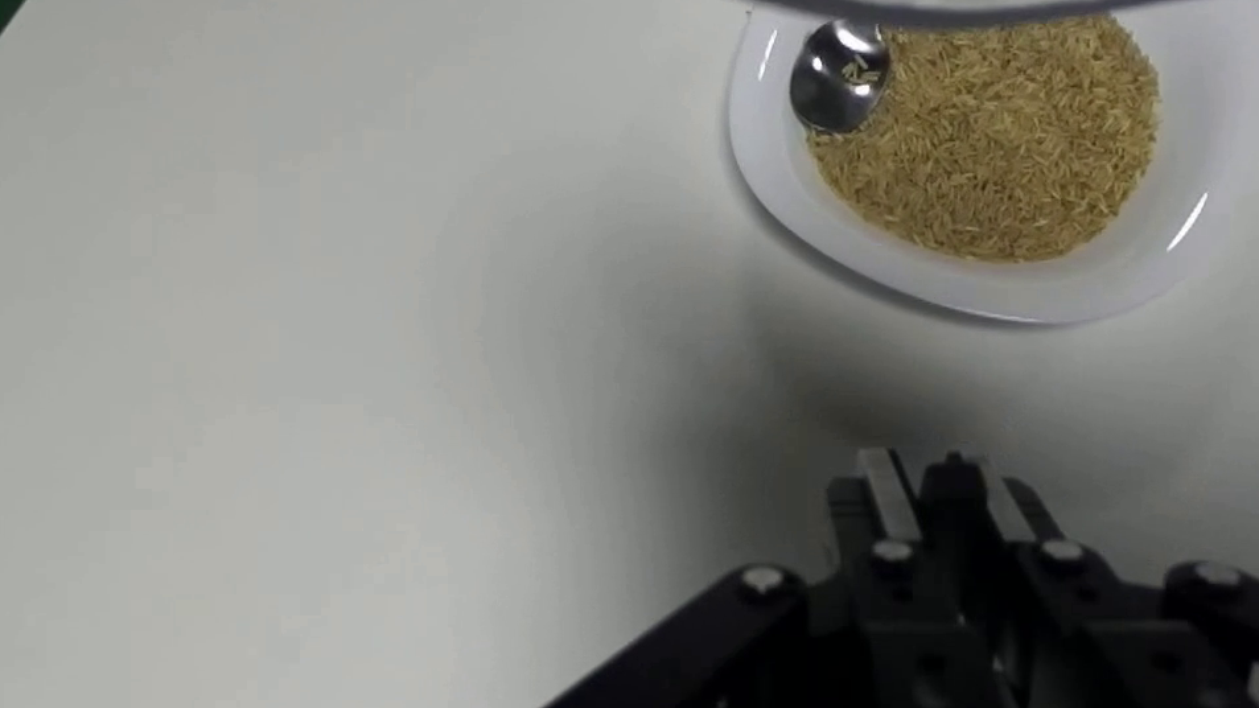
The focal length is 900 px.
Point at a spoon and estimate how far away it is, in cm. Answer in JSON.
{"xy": [838, 79], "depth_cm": 39.1}
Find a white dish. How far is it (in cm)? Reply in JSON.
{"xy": [1202, 40], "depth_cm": 38.7}
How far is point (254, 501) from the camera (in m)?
0.370
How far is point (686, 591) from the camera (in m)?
0.354
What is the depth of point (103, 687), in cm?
35.1
